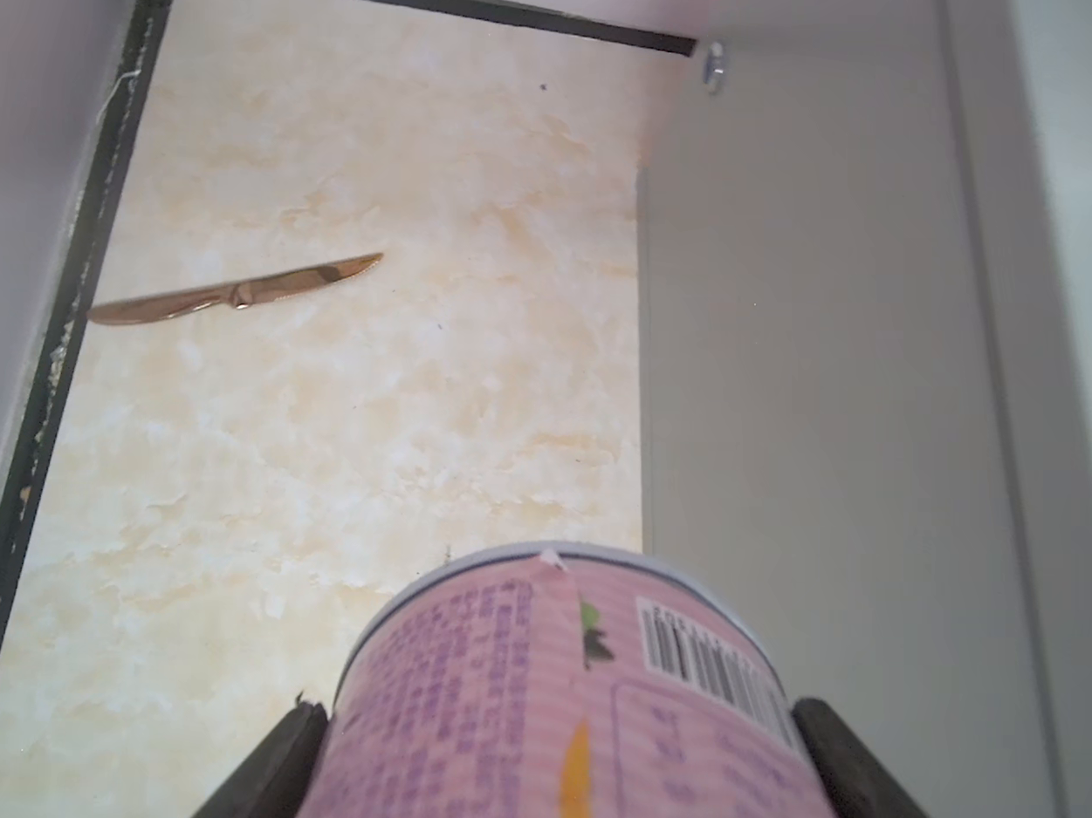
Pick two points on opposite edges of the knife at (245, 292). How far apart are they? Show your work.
Actual span: about 20.4 cm
Opposite edges: (91, 321), (365, 270)
Span in pixels = sqrt((365 - 91)^2 + (321 - 270)^2) = 279 px
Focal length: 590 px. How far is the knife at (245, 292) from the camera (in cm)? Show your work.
Distance from the camera = focal length * actual span / span in pixels = 590 * 20.4 / 279 = 43.1 cm
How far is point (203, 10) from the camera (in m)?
0.506
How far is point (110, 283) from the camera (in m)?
0.448
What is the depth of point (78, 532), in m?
0.410
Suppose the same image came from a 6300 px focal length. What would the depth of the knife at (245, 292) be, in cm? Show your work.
Distance from the camera = focal length * actual span / span in pixels = 6300 * 20.4 / 279 = 460.6 cm
